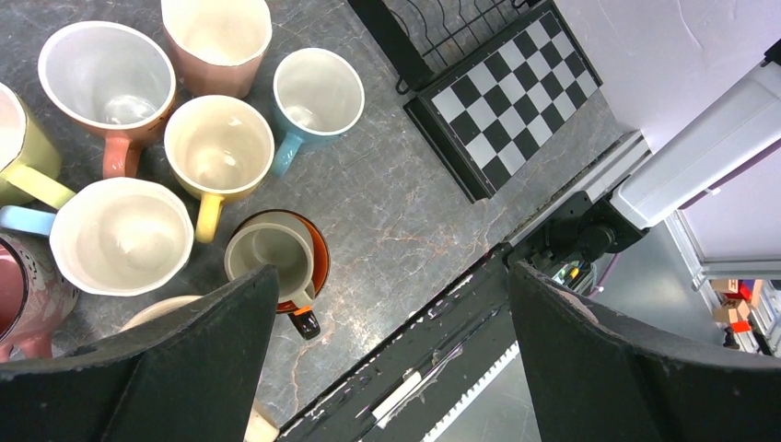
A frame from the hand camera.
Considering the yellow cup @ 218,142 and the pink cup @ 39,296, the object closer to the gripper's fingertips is the pink cup.
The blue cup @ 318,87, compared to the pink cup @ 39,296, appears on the right side in the image.
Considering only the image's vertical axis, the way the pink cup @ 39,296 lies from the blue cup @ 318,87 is down.
